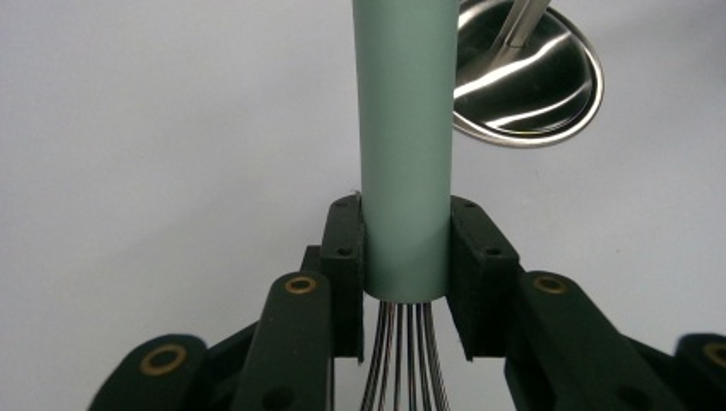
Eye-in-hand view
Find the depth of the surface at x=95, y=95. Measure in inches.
around 8.6 inches
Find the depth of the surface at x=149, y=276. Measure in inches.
around 7.1 inches
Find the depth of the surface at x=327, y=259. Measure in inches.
around 2.9 inches
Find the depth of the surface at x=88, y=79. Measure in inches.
around 8.8 inches
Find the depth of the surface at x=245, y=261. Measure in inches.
around 7.4 inches
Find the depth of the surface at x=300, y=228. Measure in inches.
around 7.7 inches
